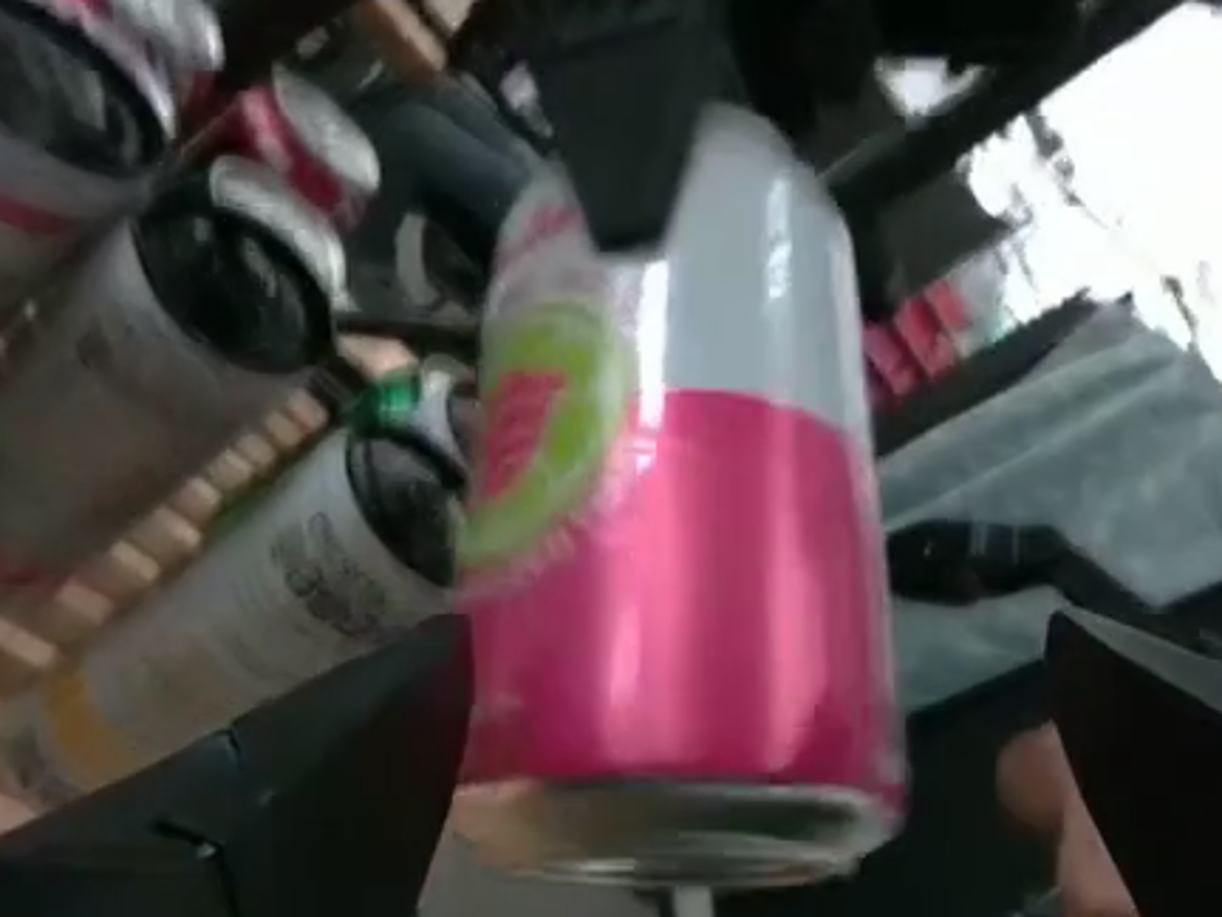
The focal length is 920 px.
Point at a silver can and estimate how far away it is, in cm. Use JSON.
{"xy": [323, 575], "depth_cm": 22.1}
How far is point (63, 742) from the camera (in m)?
0.25
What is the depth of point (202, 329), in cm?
21.2
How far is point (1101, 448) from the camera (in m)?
2.17
